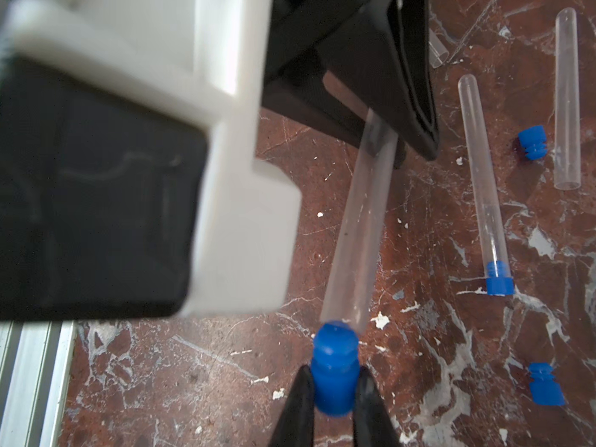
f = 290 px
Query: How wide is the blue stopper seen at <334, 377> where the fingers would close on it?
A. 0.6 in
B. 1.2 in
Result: A
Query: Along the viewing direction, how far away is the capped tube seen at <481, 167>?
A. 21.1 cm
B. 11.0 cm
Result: A
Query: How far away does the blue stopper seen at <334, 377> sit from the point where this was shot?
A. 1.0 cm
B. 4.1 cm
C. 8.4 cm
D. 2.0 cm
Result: C
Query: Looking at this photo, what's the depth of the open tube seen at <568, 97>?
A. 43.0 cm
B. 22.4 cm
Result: B
